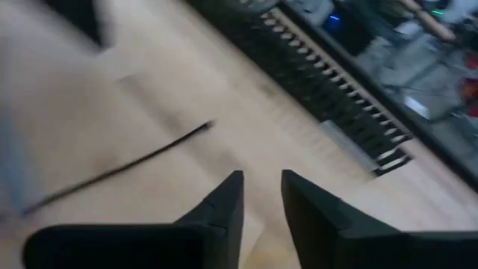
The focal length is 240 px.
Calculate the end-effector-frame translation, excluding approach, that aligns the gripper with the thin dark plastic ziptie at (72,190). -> Slide 11.0 centimetres to the left and 2.3 centimetres down.
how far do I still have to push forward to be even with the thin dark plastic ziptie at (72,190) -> 2.4 centimetres more.
